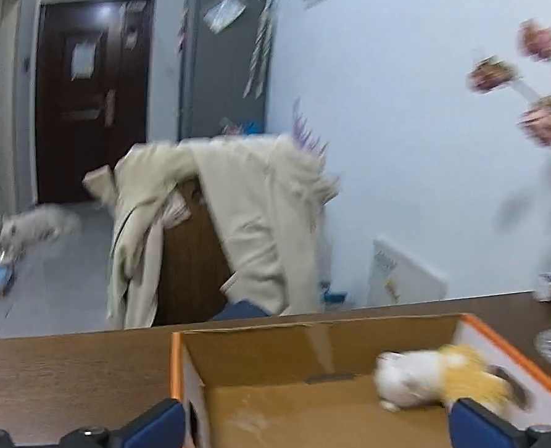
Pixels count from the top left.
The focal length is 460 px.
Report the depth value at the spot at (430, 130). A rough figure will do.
~131 centimeters
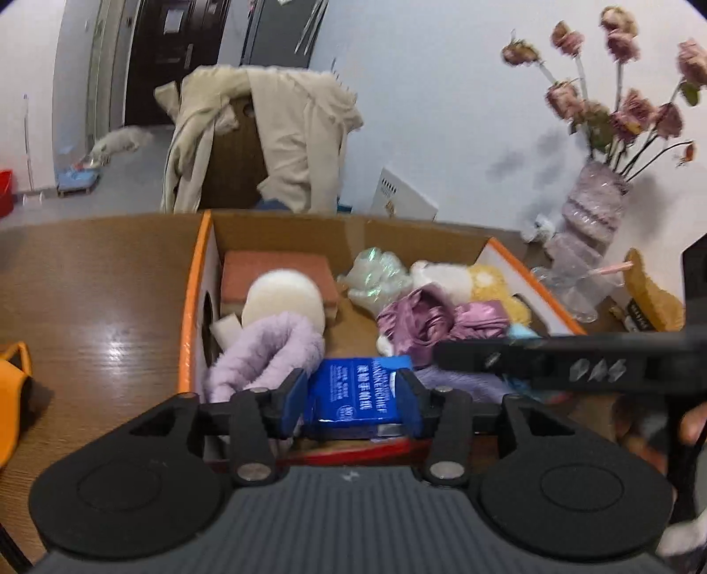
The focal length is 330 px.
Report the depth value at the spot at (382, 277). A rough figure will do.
~30 centimeters
